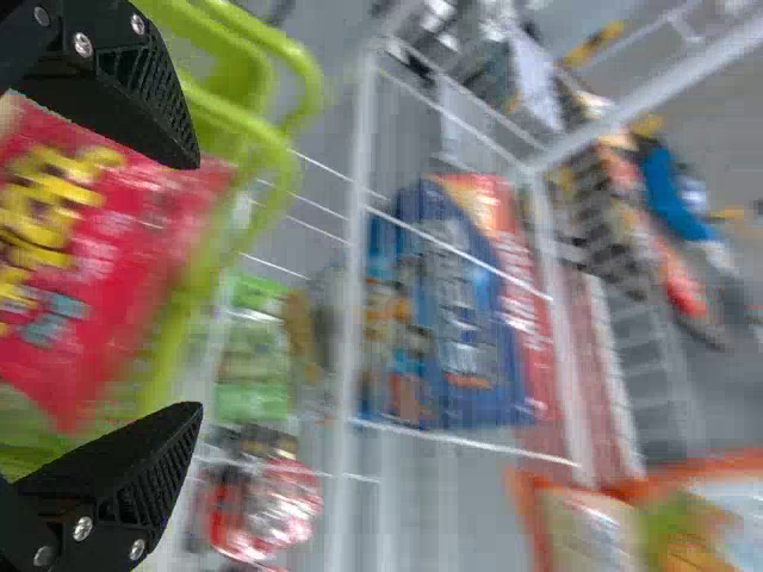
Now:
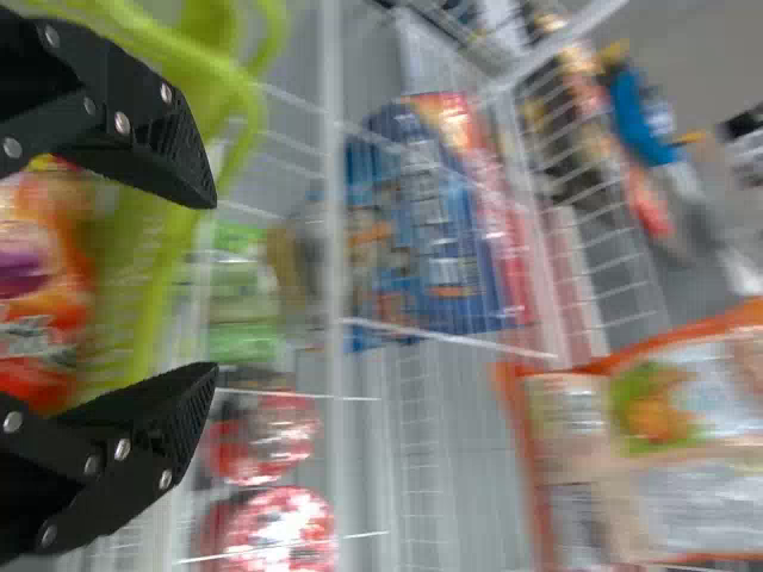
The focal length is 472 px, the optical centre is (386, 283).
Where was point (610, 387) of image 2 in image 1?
[640, 521]
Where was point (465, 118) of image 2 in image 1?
[495, 201]
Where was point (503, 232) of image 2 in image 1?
[527, 322]
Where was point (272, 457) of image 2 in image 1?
[268, 532]
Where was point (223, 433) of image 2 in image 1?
[219, 499]
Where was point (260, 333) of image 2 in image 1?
[271, 391]
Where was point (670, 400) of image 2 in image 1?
[710, 547]
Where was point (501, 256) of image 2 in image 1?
[524, 345]
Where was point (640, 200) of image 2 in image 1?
[671, 276]
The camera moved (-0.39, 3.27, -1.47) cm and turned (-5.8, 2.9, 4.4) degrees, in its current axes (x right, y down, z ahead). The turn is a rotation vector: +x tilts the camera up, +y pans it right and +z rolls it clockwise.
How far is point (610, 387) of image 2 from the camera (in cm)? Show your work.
In image 1: (640, 521)
Lens distortion: small
With the camera's turn undone = (640, 521) rotated by (5.8, -2.9, -4.4) degrees = (615, 441)
Disparity in y = 441 − 387 = 54 px
Pixels from centre = 441 − 283 = 158 px
Depth = (focal length × move down − pixels from centre × move ahead) / disparity = (472 × 3.27 − 158 × (-1.47)) / 54 = (1543.44 − (-232.26)) / 54 = 1775.7 / 54 = 32.9 cm
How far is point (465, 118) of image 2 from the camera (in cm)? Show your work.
In image 1: (495, 201)
Lens distortion: small
With the camera's turn undone = (495, 201) rotated by (5.8, -2.9, -4.4) degrees = (464, 144)
Disparity in y = 144 − 118 = 26 px
Pixels from centre = 144 − 283 = -139 px
Depth = (focal length × move down − pixels from centre × move ahead) / disparity = (472 × 3.27 − (-139) × (-1.47)) / 26 = (1543.44 − 204.33) / 26 = 1339.11 / 26 = 51.5 cm
